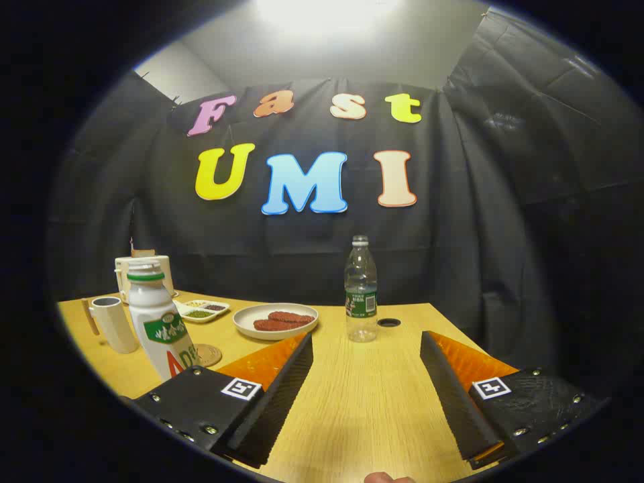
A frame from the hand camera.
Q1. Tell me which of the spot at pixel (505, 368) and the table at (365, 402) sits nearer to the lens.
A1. The spot at pixel (505, 368)

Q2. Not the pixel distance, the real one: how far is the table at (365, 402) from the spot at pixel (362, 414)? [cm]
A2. 2.3 centimetres

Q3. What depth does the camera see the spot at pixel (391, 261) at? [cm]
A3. 74.3 centimetres

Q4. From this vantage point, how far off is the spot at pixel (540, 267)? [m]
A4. 0.482 metres

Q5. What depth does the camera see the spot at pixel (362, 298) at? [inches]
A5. 14.8 inches

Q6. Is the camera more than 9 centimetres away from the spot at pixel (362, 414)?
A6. Yes

